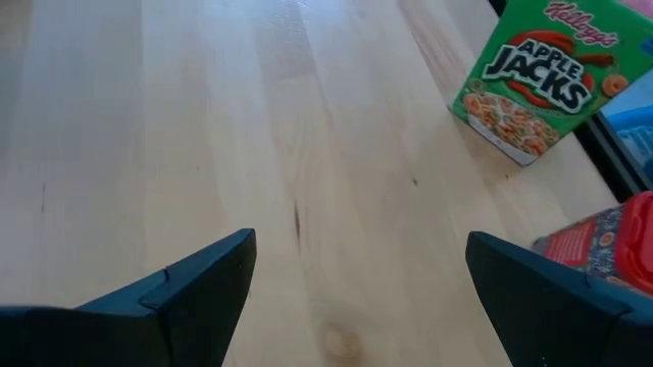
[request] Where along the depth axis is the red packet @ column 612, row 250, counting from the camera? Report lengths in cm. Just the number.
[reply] 14.8
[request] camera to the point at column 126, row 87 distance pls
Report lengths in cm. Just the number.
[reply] 26.2
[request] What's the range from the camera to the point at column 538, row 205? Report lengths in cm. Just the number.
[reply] 23.4
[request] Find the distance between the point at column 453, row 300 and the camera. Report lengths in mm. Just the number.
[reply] 205
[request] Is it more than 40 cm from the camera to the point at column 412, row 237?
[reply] No.
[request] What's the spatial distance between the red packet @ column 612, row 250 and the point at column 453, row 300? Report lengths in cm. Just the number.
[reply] 8.7
